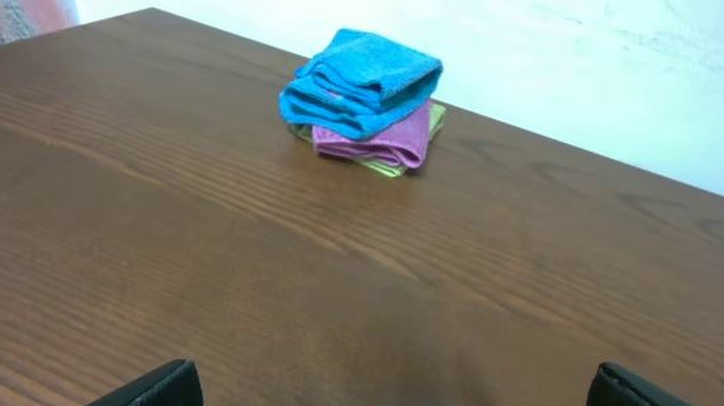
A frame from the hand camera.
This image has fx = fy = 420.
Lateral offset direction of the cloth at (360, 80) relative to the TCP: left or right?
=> Left
